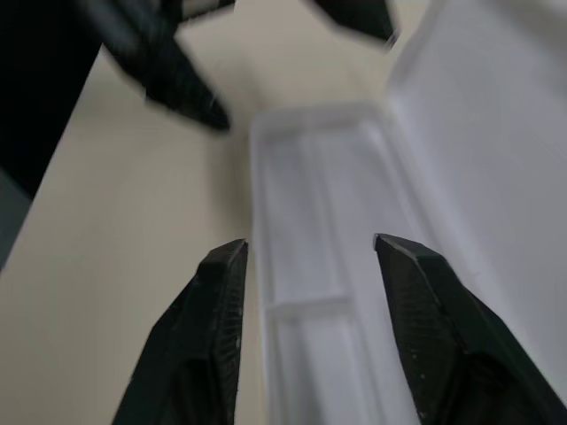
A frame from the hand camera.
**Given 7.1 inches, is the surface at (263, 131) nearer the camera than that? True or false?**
False.

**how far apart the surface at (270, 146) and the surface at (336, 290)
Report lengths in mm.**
Around 110 millimetres.

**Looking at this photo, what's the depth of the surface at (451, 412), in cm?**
It's roughly 6.4 centimetres from the lens.

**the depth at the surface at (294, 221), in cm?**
That's 19.8 centimetres.

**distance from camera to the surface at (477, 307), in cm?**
The camera is 6.5 centimetres from the surface at (477, 307).

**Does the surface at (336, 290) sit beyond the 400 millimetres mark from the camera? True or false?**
False.

